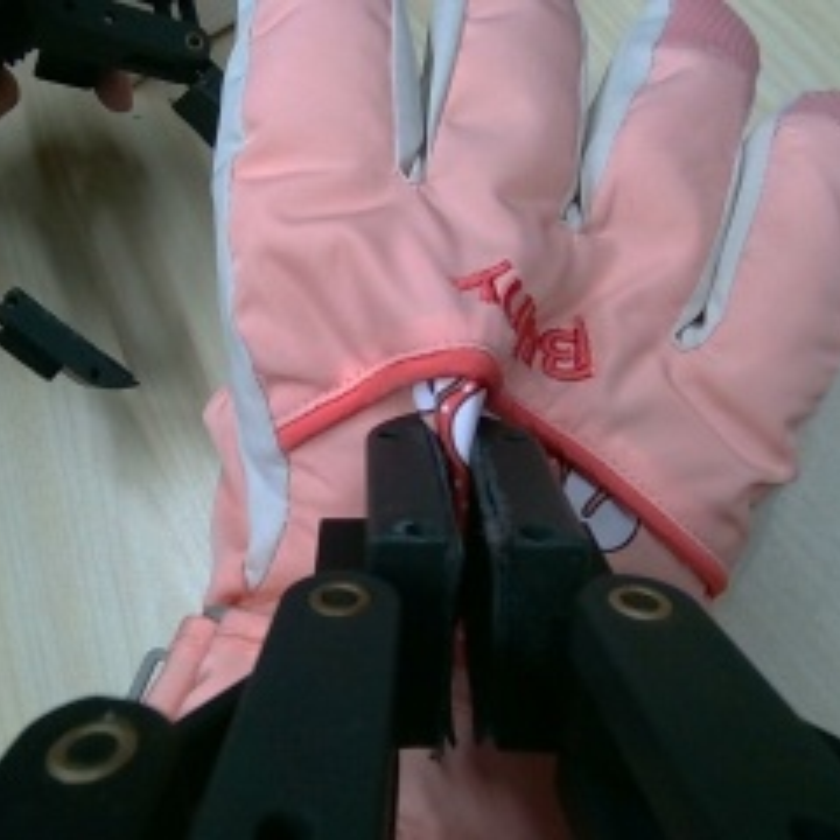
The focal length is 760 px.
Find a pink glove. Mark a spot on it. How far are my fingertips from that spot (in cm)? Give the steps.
Where the fingertips would meet: pixel (429, 464), depth ~ 11.2 cm
Pink glove: pixel (516, 253), depth ~ 11.0 cm
Ahead = object depth - fingertip depth = 11.0 - 11.2 = -0.2 cm
Right of the fingertips ~ 1.2 cm
Down from the fingertips ~ -3.0 cm
Straight-line distance = sqrt(ahead**2 + right**2 + down**2) = sqrt((-0.2)**2 + 1.2**2 + (-3.0)**2) = 3.2 cm
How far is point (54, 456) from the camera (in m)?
0.238
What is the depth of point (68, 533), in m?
0.226
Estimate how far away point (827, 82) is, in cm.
22.0
